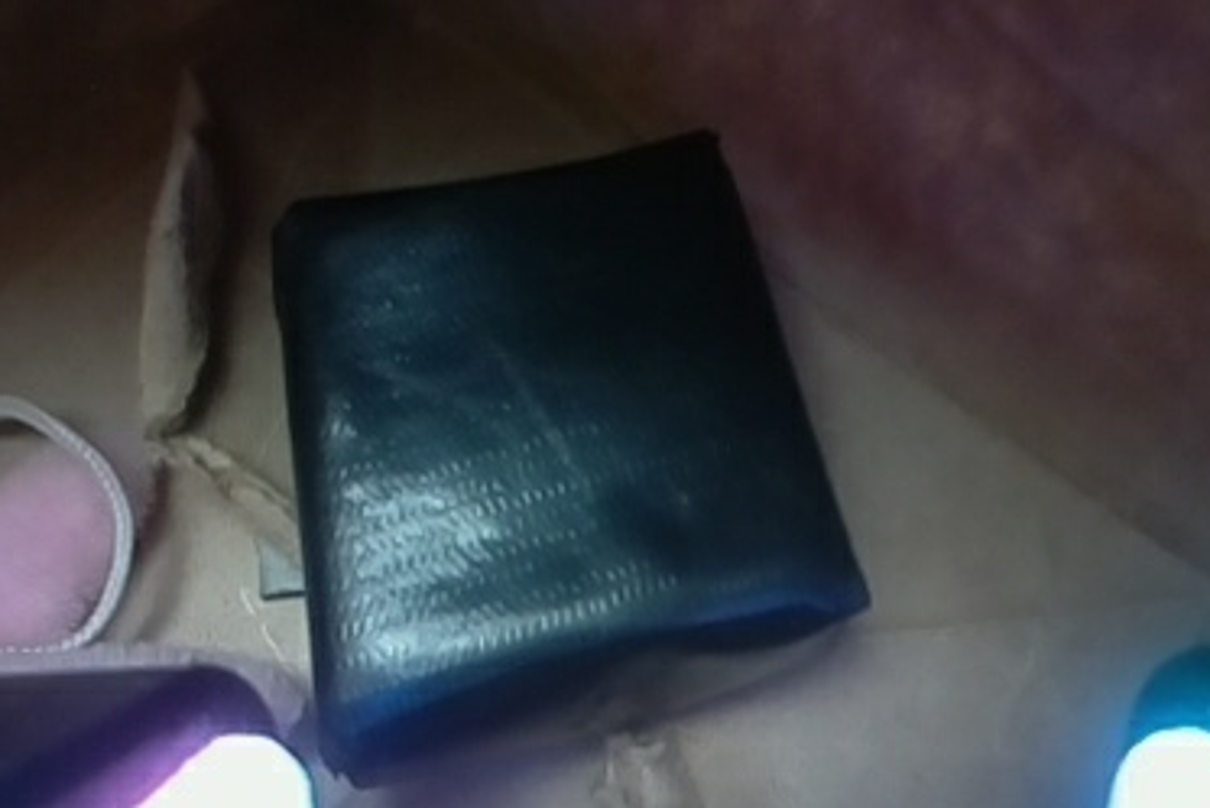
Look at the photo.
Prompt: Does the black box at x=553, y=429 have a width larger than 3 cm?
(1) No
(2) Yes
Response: (2) Yes

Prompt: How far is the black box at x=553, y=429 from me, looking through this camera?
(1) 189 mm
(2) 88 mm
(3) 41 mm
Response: (2) 88 mm

